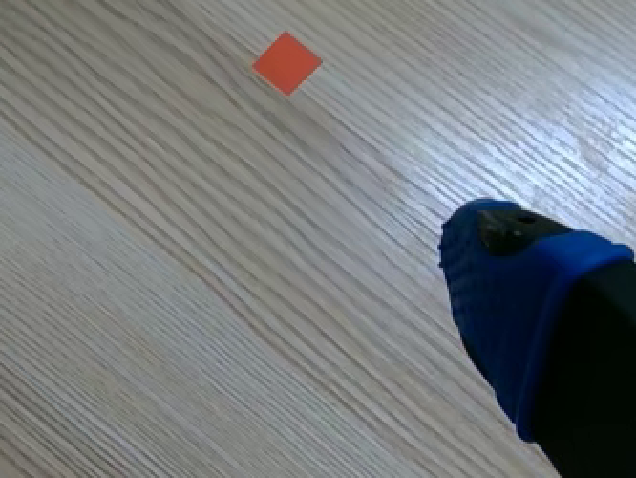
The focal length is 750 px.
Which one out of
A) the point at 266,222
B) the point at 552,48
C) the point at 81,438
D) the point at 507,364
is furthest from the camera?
the point at 552,48

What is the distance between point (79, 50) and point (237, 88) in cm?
6.4

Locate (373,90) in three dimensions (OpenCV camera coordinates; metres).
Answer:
(0.021, -0.058, 0.292)

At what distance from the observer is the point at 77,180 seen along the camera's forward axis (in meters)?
0.273

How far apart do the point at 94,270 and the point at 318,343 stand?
0.085 meters

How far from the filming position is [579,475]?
0.321 ft

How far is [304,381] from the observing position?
0.878ft

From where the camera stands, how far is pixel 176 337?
10.47 inches

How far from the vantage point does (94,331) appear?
10.36 inches

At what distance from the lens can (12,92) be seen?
27.7cm

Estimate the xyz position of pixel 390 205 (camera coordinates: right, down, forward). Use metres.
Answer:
(0.027, -0.013, 0.284)

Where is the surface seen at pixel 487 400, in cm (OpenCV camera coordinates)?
(6.0, 5.7, 27.2)

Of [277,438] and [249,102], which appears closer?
[277,438]

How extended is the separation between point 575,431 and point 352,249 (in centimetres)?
18.3

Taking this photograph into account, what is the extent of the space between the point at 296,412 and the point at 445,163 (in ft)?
0.355

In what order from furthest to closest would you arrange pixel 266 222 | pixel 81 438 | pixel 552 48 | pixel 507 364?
1. pixel 552 48
2. pixel 266 222
3. pixel 81 438
4. pixel 507 364

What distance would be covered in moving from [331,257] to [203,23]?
10.5 cm

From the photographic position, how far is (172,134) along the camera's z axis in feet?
0.919

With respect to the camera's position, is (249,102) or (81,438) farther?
(249,102)

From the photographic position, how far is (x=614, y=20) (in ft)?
1.012

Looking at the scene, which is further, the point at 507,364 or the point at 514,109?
the point at 514,109

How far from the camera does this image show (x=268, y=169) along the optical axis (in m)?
0.281

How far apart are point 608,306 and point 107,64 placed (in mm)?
238
